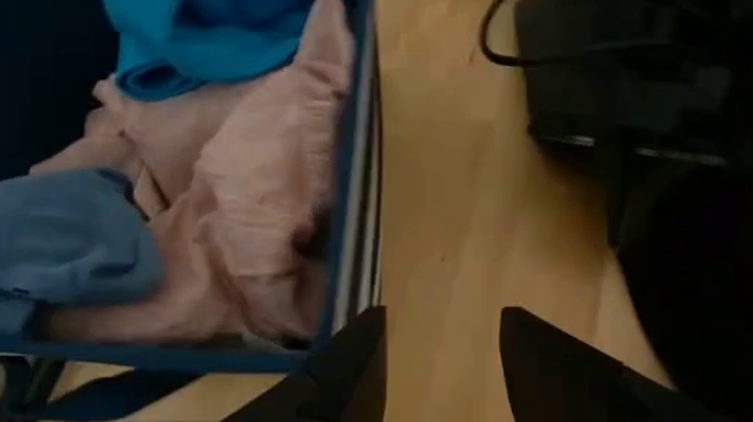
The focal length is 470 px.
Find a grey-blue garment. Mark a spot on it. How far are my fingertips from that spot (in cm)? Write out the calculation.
Where the fingertips would meet: at (446, 331), depth ≈ 11.0 cm
Grey-blue garment: at (45, 238), depth ≈ 23.8 cm
Forward = object depth − fingertip depth = 23.8 − 11.0 = 12.8 cm
Right of the fingertips ≈ -19.4 cm
Down from the fingertips ≈ -2.5 cm
Distance = √(forward² + right² + down²) = √(12.8² + (-19.4)² + (-2.5)²) = 23.4 cm
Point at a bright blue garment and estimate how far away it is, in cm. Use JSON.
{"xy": [205, 33], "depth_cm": 27.7}
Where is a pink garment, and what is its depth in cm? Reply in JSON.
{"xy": [224, 150], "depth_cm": 24.2}
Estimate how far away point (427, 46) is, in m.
0.529
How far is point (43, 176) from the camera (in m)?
0.245
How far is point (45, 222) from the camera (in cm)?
24.0
